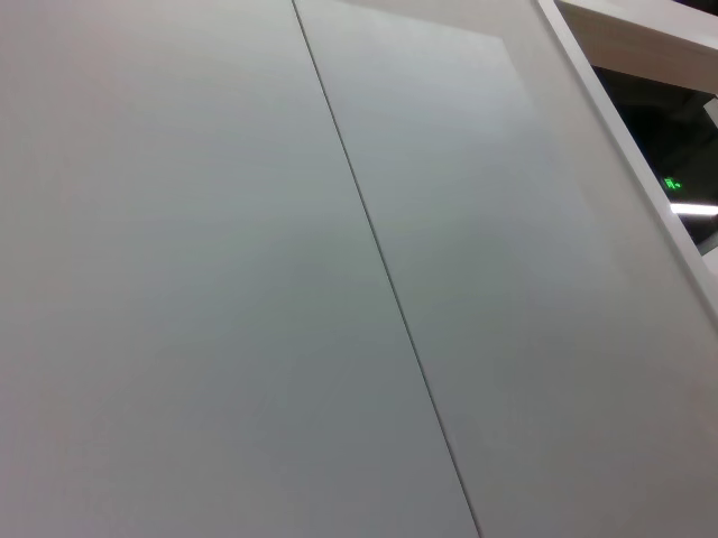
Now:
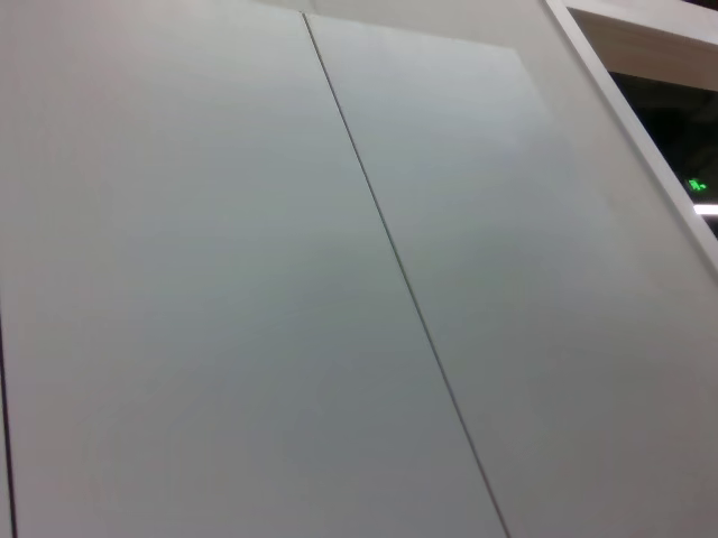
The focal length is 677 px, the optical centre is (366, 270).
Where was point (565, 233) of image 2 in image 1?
[545, 227]
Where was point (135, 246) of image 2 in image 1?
[111, 224]
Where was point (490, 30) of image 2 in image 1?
[477, 20]
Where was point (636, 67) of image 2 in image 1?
[621, 63]
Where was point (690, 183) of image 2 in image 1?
[666, 181]
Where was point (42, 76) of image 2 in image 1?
[19, 47]
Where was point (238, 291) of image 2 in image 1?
[216, 274]
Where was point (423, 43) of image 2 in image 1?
[410, 29]
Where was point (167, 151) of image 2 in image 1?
[147, 129]
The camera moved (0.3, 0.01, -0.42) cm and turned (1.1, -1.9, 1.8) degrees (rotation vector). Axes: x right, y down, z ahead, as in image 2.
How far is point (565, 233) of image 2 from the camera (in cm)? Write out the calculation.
In image 1: (545, 227)
Lens distortion: small
Without the rotation = (545, 227) rotated by (-1.1, 1.9, -1.8) degrees = (568, 234)
Parallax in x = 568 - 565 = 3 px, too small to triangulate
Depth by eye ≈ 101.0 cm
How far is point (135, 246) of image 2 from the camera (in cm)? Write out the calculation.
In image 1: (111, 224)
Lens distortion: small
Without the rotation = (111, 224) rotated by (-1.1, 1.9, -1.8) degrees = (135, 245)
Parallax in y = 245 - 246 = -1 px, too small to triangulate
Depth by eye ≈ 64.2 cm
